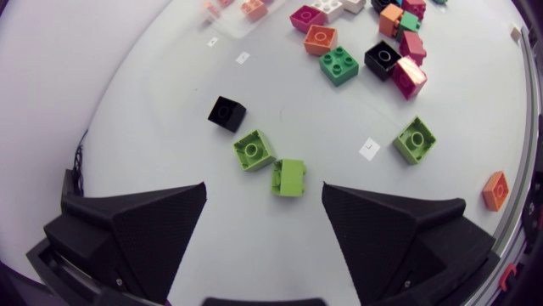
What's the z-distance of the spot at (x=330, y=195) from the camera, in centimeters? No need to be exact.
10
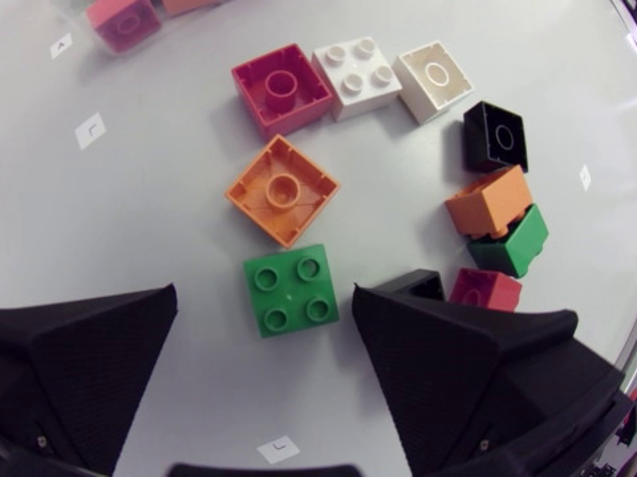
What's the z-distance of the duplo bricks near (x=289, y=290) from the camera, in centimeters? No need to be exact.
11
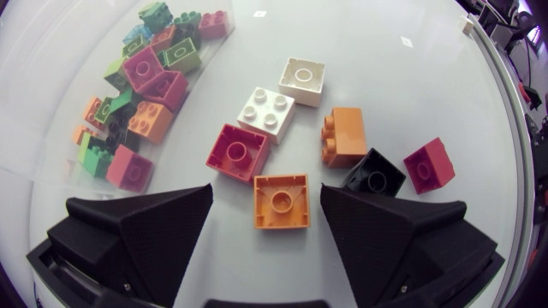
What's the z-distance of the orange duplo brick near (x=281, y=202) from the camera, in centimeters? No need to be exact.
11
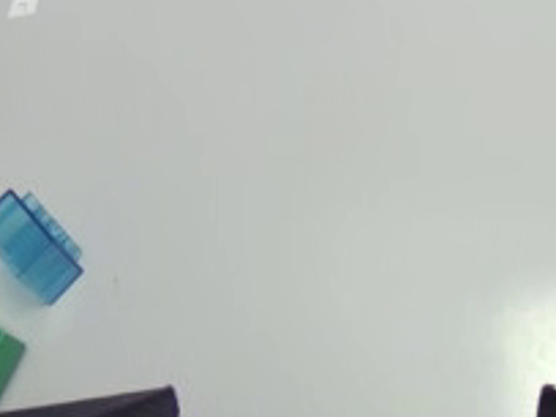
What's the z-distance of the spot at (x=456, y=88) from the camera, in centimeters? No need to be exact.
26
